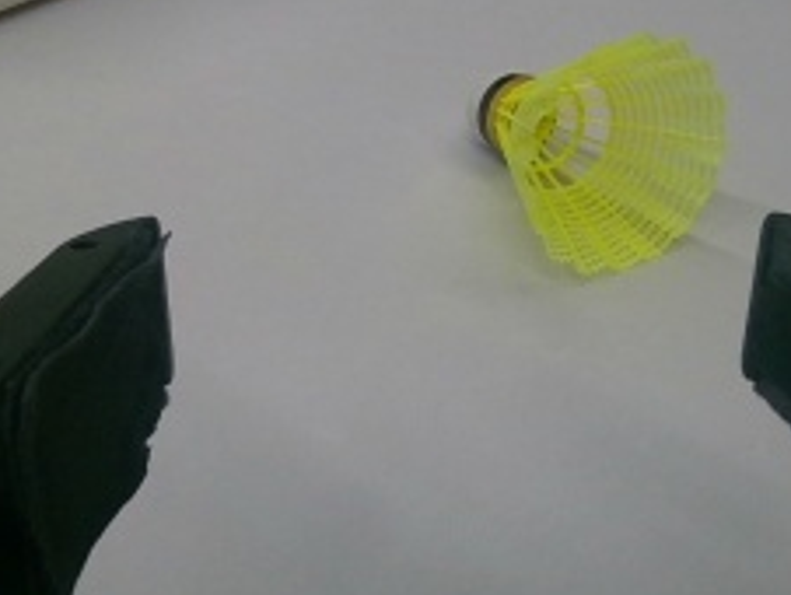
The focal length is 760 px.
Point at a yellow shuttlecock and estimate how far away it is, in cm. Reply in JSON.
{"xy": [603, 127], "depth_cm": 24.7}
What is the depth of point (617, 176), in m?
0.231
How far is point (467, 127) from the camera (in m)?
0.274
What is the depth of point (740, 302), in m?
0.201
